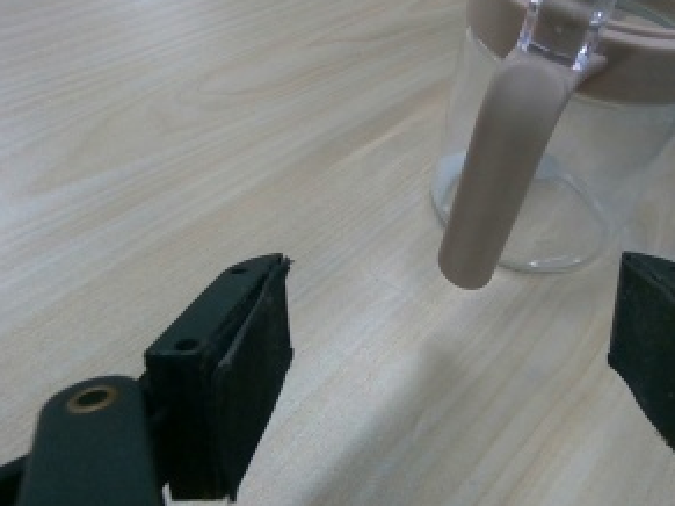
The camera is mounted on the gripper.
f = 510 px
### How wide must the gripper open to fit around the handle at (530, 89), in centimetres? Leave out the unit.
1.7

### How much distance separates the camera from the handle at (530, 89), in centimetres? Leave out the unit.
11.3

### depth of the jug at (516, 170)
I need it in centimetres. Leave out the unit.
12.2

